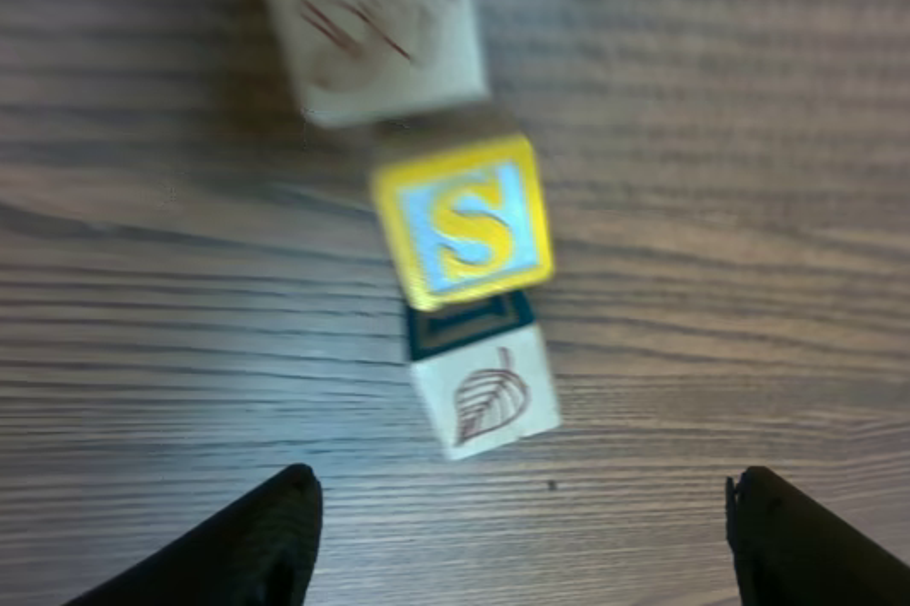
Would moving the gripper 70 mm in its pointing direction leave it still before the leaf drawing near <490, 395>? no
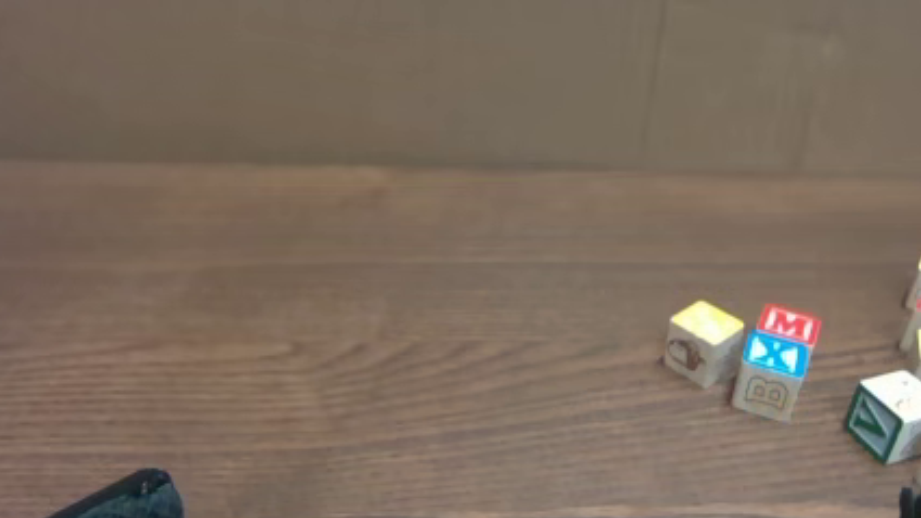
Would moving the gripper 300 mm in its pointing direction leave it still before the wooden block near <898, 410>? no
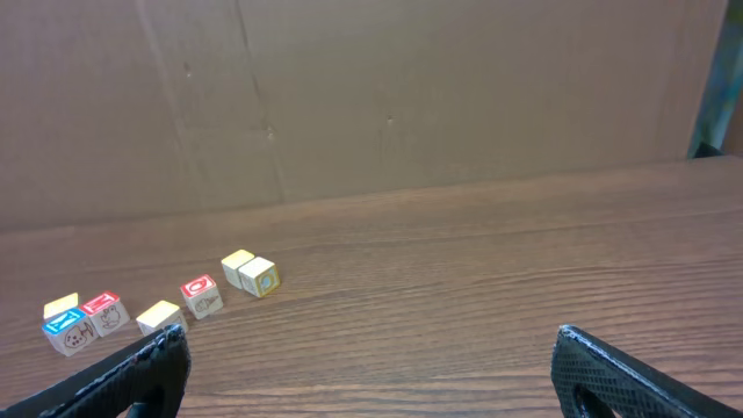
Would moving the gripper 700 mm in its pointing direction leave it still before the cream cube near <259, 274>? no
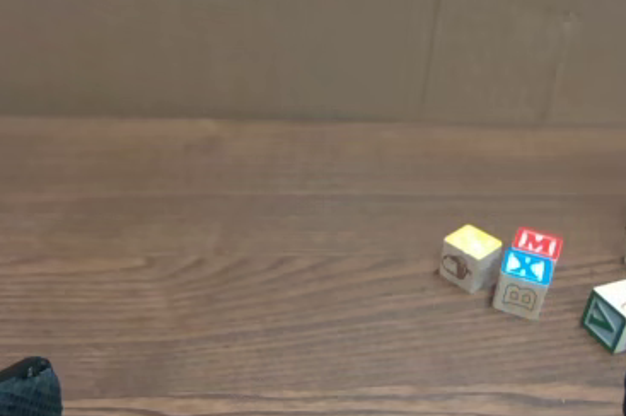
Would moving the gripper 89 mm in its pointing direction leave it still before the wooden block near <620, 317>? yes
